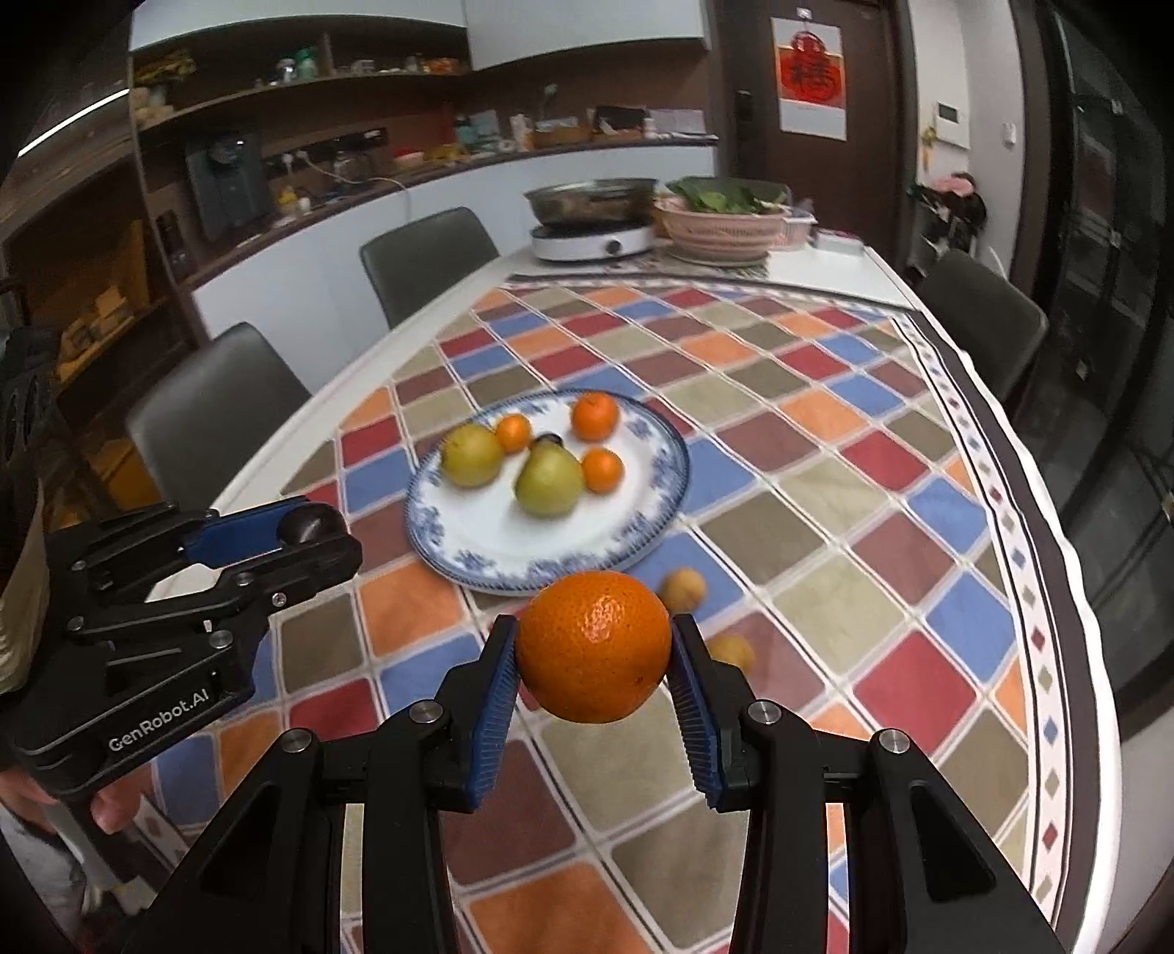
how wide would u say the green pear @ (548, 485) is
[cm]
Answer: 4.2 cm
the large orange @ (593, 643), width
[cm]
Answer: 3.7 cm
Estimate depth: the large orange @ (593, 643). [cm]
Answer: 9.8 cm
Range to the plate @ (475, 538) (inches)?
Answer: 12.2 in
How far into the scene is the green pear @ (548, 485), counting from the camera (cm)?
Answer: 29.4 cm
